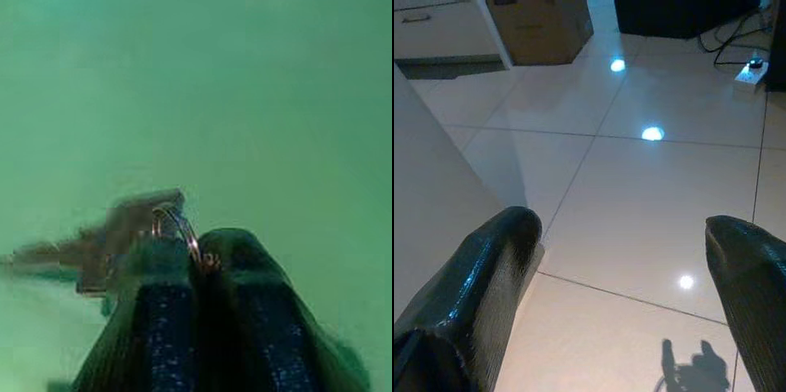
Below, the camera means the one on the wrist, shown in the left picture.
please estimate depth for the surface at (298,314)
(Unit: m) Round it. 0.07 m
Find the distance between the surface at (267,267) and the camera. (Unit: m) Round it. 0.09 m
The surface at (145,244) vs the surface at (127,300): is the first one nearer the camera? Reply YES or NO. NO
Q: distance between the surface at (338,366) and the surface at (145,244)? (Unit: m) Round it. 0.04 m
